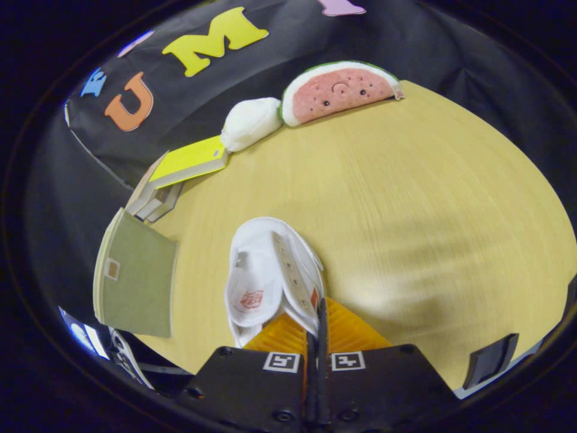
Q: What is the direct line distance between the table seen at [408, 210] and the surface at [220, 200]?
A) 36.5 cm
B) 20.9 cm
A: A
Q: Checking: how far is the table seen at [408, 210] from my camera right now?
A) 72.5 cm
B) 18.6 cm
C) 36.7 cm
D) 143.0 cm
A: B
Q: camera distance: the surface at [327, 285] less than the surface at [220, 200]?
A) No
B) Yes
A: B
Q: the depth at the surface at [209, 282]?
A) 47.2 cm
B) 80.6 cm
C) 27.6 cm
A: C
Q: How far into the scene is the surface at [402, 175], counting from the camera?
A) 65.3 cm
B) 113.1 cm
C) 21.8 cm
D) 37.7 cm
A: C
Q: Looking at this photo, is the surface at [195, 135] farther from the camera than the surface at [356, 103]?
A) Yes
B) No
A: A
Q: What's the depth of the surface at [467, 301] in this frame?
A) 6.8 cm
B) 4.8 cm
C) 9.5 cm
D) 3.4 cm
A: C
Q: Between the surface at [327, 285] and the surface at [467, 301], what's the distance?
A) 14.5 cm
B) 30.0 cm
A: A
